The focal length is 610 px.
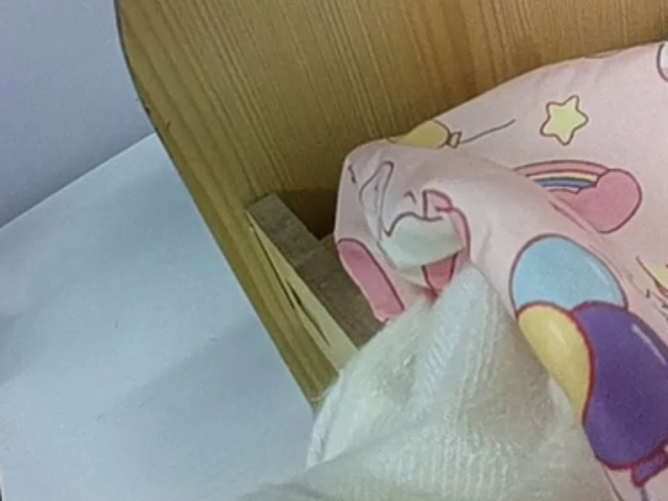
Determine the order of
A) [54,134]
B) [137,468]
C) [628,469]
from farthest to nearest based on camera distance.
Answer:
[54,134]
[137,468]
[628,469]

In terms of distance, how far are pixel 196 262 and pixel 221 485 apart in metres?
0.140

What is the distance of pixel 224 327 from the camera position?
0.278 m

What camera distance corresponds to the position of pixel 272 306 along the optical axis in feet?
0.619

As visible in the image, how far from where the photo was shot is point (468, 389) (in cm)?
8.2

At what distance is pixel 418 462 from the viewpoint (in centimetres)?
7.9

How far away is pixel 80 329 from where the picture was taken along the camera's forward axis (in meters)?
0.310

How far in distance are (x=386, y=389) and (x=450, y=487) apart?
0.091 feet

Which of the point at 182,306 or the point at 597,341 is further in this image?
the point at 182,306

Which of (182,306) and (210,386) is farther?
(182,306)

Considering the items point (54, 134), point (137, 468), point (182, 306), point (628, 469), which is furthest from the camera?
point (54, 134)

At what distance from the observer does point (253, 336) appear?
26.8 centimetres

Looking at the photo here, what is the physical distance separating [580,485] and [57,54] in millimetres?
454

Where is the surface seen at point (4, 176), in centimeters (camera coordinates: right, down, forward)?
(-26.1, -5.9, 43.5)

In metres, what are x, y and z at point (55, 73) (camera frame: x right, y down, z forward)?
(-0.211, -0.135, 0.419)

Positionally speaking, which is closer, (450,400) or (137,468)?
(450,400)

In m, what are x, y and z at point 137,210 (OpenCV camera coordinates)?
(-0.128, -0.026, 0.386)

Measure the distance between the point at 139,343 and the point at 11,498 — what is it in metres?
0.099

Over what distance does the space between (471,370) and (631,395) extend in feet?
0.076

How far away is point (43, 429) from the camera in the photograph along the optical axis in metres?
0.263

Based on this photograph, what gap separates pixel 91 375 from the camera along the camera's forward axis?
281 millimetres

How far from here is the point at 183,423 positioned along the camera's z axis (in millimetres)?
243
